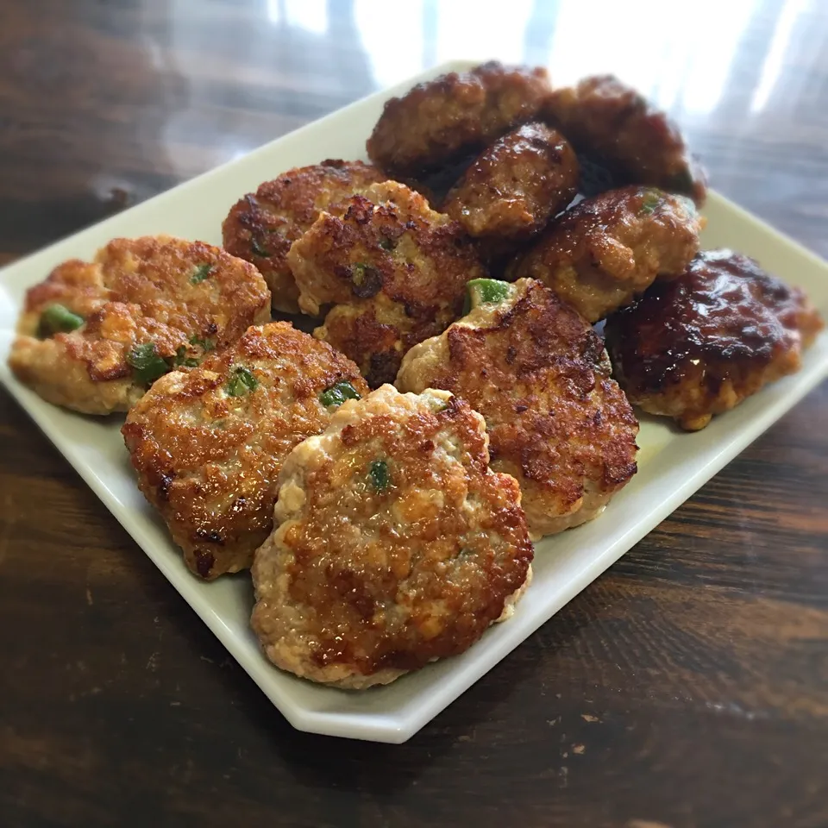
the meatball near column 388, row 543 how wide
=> 0.056 meters
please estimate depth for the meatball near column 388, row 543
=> 0.244 meters
